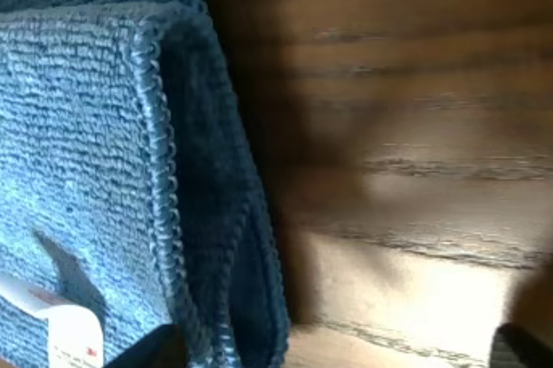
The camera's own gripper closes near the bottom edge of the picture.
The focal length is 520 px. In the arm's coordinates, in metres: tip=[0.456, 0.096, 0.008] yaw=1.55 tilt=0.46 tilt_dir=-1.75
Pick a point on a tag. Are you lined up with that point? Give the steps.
Tag: pixel (73, 323)
Where the gripper would land: (371, 308)
Offset right in the picture ≈ -0.066 m
Offset up in the picture ≈ -0.010 m
Picture right, in the arm's axes = (cos(yaw), sin(yaw)) = (cos(1.55), sin(1.55)) = (0.021, 1.000)
Picture up, in the arm's axes = (-sin(yaw), cos(yaw)) = (-1.000, 0.021)
Move = offset right × picture right + offset up × picture up = -0.066 × (0.021, 1.000) + (-0.010) × (-1.000, 0.021) = (0.009, -0.066) m
Target = tip + move = (0.456, 0.096) + (0.009, -0.066) = (0.465, 0.030) m
Length of the move = √(0.009² + (-0.066)²) = 0.067 m
Lined up (within 0.02 m)? 0.067 ≥ 0.02, so no
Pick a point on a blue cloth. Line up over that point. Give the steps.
Blue cloth: pixel (37, 157)
Where the gripper would land: (371, 308)
Offset right in the picture ≈ -0.062 m
Offset up in the picture ≈ 0.033 m
Picture right, in the arm's axes = (cos(yaw), sin(yaw)) = (cos(1.55), sin(1.55)) = (0.021, 1.000)
Picture up, in the arm's axes = (-sin(yaw), cos(yaw)) = (-1.000, 0.021)
Move = offset right × picture right + offset up × picture up = -0.062 × (0.021, 1.000) + 0.033 × (-1.000, 0.021) = (-0.034, -0.061) m
Target = tip + move = (0.456, 0.096) + (-0.034, -0.061) = (0.422, 0.035) m
Length of the move = √((-0.034)² + (-0.061)²) = 0.070 m
Lined up already (within 0.02 m)? 0.070 ≥ 0.02, so no
